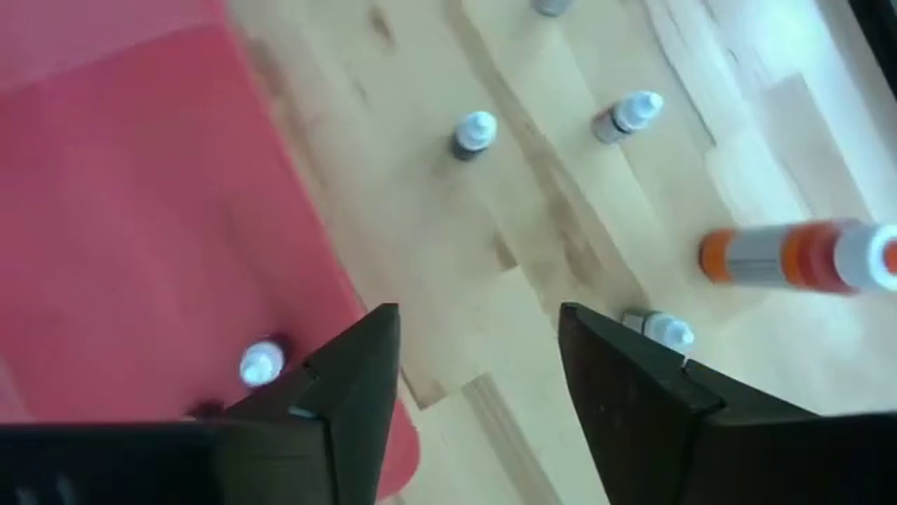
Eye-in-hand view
Compared with the fingertips, the whitish cap at (866, 240) sits off to the side by 16.2 cm right.
Compared with the fingertips, the small bottle at (627, 118) sits off to the side by 8.5 cm right.
From the lens, the whitish cap at (866, 240) is about 18.5 cm away.
Ignoring sideways offset, the small bottle at (627, 118) is ahead of the fingertips along the tool axis by 15.7 cm.
